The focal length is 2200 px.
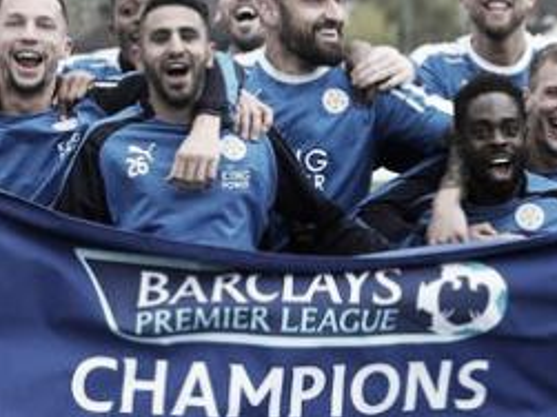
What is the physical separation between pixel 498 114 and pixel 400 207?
0.53 meters

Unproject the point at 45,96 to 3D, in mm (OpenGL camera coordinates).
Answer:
(-788, 379, -7441)

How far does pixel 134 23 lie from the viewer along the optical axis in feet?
27.6

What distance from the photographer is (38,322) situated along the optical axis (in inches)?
270

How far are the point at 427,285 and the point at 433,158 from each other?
2.25 ft

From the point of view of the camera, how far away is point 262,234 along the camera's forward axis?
23.3ft

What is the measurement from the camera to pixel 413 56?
8.30m

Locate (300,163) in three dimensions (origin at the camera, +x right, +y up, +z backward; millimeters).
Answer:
(73, 149, -7267)

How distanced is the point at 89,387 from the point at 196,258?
523 mm

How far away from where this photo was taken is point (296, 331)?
6851 millimetres

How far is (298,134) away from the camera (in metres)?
7.47

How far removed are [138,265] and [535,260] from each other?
4.06 ft

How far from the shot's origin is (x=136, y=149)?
6912 mm

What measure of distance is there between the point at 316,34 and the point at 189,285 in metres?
1.12

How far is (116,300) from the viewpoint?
22.4 ft

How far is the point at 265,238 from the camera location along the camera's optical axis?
7.16 m

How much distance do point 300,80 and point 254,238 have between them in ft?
2.53

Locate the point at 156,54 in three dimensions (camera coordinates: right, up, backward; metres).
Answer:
(-0.38, 0.48, -6.94)
